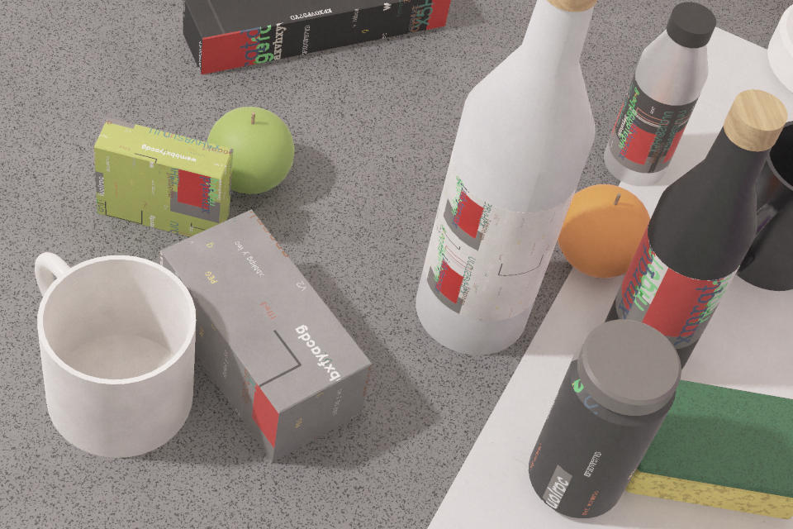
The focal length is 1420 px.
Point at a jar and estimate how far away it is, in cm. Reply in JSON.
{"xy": [604, 417], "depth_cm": 77.1}
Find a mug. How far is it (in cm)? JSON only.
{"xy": [116, 341], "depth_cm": 89.4}
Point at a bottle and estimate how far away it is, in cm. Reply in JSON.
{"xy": [661, 97], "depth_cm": 96.3}
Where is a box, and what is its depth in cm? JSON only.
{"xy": [268, 335], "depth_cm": 84.5}
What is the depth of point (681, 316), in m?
0.872
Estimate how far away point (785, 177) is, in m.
1.001
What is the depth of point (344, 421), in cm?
88.3
